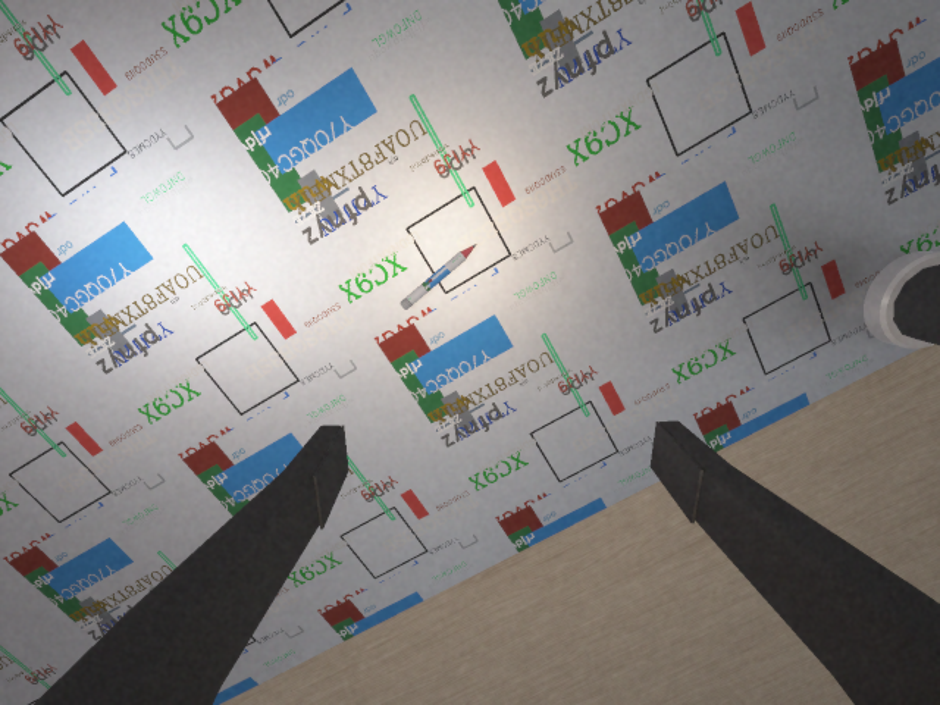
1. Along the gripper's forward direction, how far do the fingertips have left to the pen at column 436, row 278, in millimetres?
about 276 millimetres
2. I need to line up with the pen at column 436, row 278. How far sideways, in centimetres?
left by 3.4 centimetres
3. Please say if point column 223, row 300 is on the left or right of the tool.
left
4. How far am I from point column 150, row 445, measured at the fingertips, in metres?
about 0.447 metres
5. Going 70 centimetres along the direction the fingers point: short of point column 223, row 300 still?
no
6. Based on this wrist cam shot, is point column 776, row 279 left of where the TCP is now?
no
